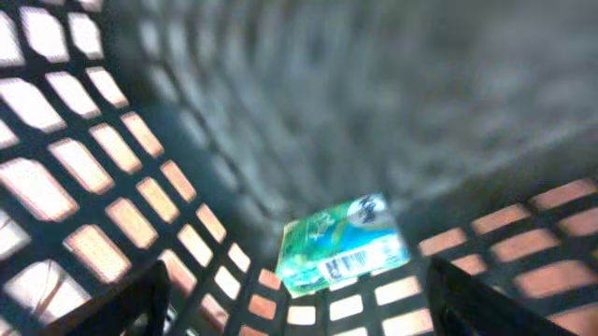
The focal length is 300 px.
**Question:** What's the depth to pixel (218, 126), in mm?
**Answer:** It's about 202 mm away.

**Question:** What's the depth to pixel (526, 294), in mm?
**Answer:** It's about 145 mm away.

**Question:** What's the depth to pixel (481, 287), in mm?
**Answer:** It's about 77 mm away.

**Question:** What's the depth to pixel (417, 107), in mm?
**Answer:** It's about 186 mm away.

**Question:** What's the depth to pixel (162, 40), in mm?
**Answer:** It's about 184 mm away.

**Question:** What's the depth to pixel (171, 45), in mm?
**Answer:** It's about 185 mm away.

